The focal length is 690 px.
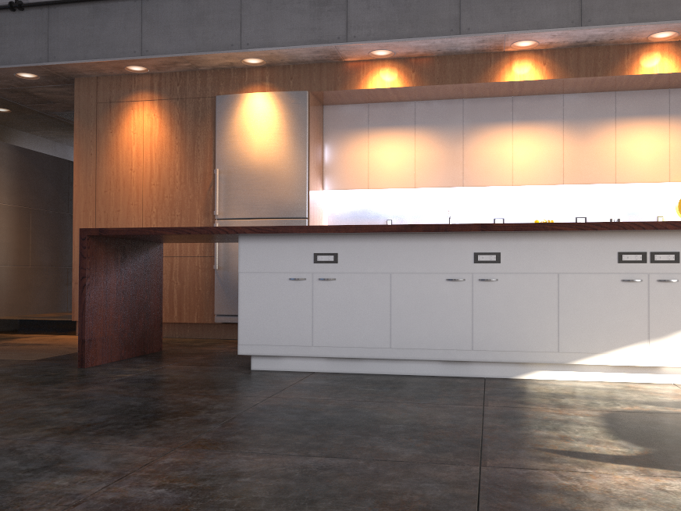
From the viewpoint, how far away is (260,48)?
251 inches

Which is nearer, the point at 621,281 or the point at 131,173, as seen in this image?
the point at 621,281

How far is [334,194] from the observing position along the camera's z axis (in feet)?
24.6

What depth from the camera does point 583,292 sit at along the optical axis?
4182mm

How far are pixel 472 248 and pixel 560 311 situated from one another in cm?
65

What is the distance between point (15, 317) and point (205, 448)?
6.04m

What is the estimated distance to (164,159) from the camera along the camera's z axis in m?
7.09

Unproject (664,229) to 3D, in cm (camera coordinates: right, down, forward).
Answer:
(187, -15, 399)

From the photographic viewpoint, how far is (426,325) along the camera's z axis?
4.38 m

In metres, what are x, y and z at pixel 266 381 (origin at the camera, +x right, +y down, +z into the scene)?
(-0.44, 0.76, 4.16)

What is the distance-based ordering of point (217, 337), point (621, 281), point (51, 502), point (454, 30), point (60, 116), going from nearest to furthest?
point (51, 502)
point (621, 281)
point (454, 30)
point (217, 337)
point (60, 116)

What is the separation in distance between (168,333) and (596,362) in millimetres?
4424

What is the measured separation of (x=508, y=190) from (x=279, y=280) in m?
3.41

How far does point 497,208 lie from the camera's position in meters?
7.13

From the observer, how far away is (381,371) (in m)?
4.49

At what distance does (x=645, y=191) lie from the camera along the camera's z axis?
6838 millimetres

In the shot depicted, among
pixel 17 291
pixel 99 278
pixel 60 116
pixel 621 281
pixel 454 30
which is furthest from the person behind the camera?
pixel 60 116

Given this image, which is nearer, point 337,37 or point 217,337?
point 337,37

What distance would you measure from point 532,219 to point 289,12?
313cm

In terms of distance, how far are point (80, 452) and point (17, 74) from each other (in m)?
5.91

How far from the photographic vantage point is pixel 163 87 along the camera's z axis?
280 inches

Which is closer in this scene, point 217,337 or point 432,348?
point 432,348

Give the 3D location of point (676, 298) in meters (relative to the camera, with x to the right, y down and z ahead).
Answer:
(1.99, 0.25, 4.07)
